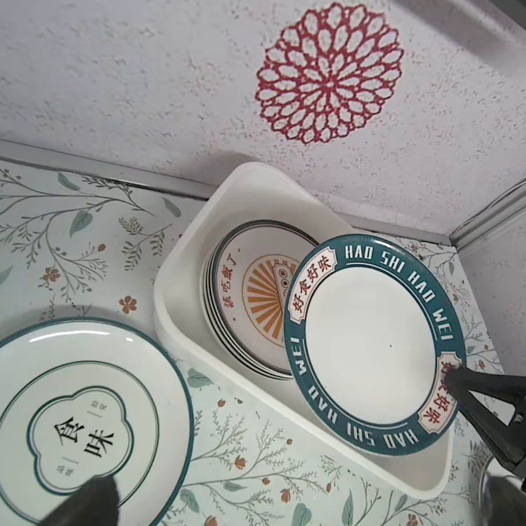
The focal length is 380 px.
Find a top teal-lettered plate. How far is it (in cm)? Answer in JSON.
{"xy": [373, 335], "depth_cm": 33.0}
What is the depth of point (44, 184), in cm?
38.8
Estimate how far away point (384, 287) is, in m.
0.350
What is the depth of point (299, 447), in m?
0.405
